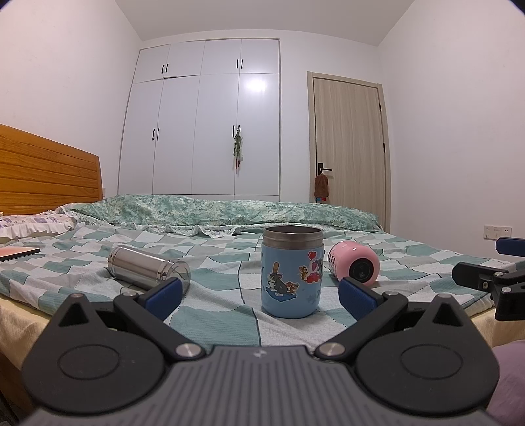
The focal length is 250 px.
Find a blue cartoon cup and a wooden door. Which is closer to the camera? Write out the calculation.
Blue cartoon cup: at (291, 272), depth ≈ 28.7 cm
Wooden door: at (349, 144), depth ≈ 238.1 cm
Compare the depths: 28.7 < 238.1
Answer: blue cartoon cup
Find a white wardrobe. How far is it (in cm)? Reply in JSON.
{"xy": [210, 125], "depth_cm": 233.5}
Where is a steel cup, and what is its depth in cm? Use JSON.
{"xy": [148, 270], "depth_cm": 33.8}
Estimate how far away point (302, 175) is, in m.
2.38
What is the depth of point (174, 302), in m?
0.13
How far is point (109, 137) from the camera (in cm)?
205.2
